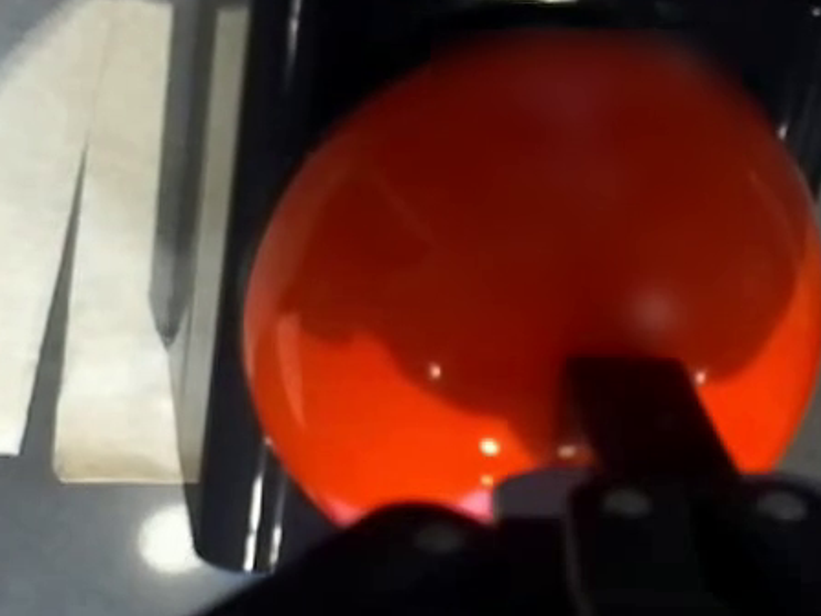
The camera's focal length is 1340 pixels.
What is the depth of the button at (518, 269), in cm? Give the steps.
Physical size ≈ 8.1 cm
Edge pixels: (240, 314), (818, 222)
Size in the image = √((818 − 240)² + (314 − 222)²) = 585 px
Depth = focal length × physical size ÷ size in the image = 1340 × 8.1 ÷ 585 = 18.6 cm
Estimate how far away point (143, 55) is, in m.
0.257
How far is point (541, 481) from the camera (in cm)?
16.6
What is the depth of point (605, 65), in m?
0.180
